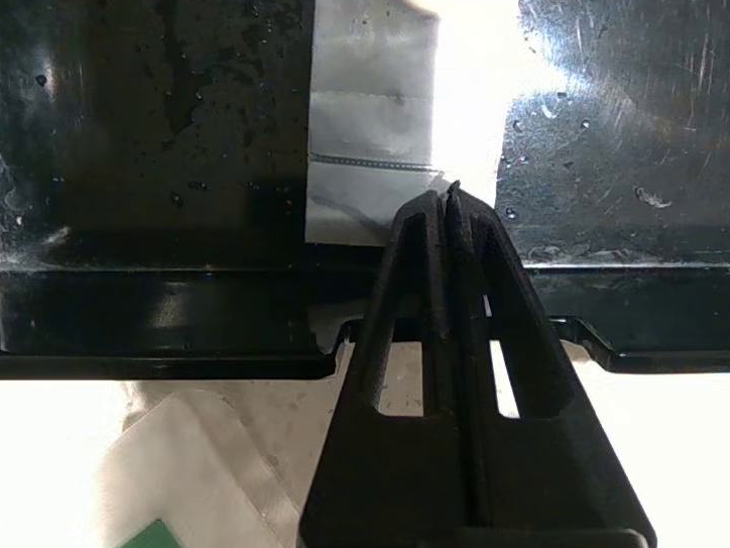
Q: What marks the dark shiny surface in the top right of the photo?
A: Scratches and small droplets or specks
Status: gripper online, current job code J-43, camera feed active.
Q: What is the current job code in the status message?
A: The current job code is J-43.
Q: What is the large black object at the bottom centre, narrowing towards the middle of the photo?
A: The gripper's fingers
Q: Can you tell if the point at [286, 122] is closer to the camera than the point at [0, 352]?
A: No
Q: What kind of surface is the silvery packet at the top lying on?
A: A dark, shiny surface
